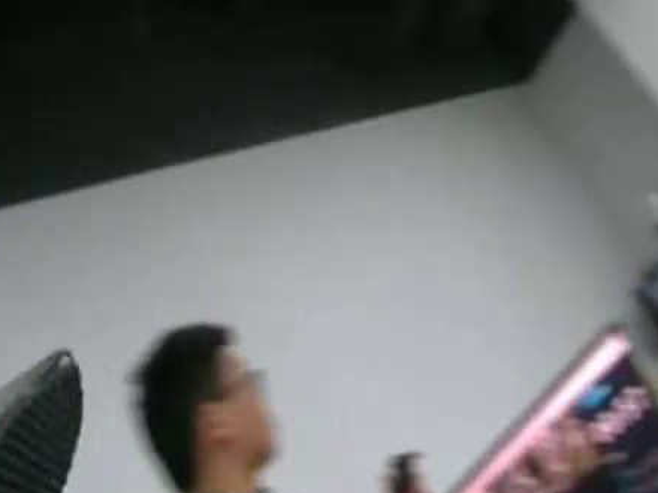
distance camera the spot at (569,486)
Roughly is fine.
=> around 1.4 metres
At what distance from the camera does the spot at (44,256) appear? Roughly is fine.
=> around 3.1 metres
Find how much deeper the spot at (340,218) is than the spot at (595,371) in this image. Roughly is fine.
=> around 2.8 metres
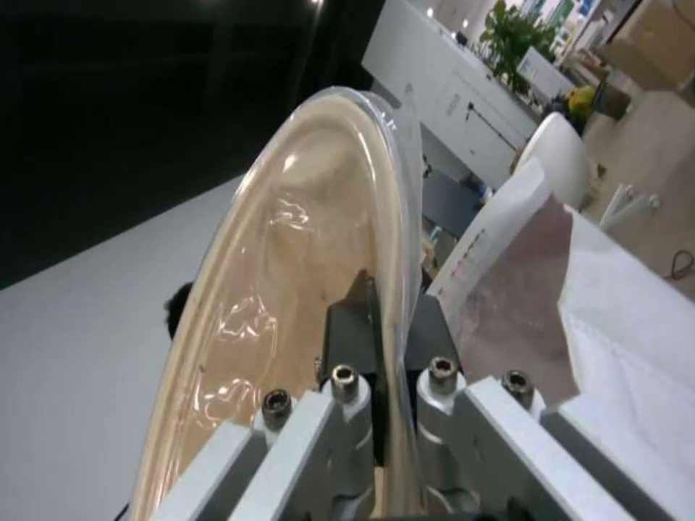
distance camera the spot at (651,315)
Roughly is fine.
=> around 0.2 metres
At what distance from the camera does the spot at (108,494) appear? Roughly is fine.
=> around 1.9 metres
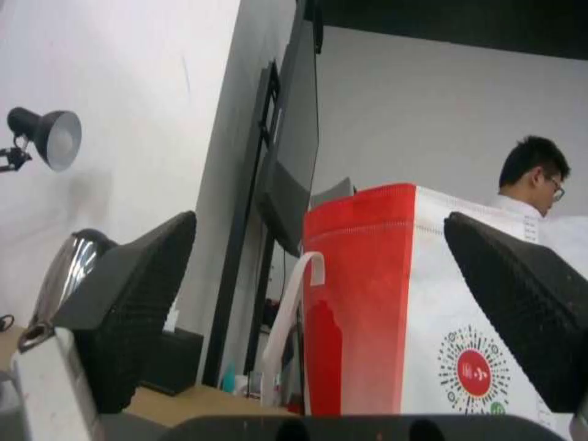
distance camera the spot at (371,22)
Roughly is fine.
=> around 3.0 metres
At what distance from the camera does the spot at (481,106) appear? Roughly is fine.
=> around 2.8 metres
